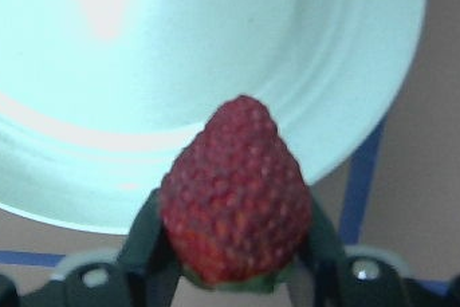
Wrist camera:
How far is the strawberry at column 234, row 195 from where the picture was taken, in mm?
133mm
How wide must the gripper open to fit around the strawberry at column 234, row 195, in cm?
3.2cm
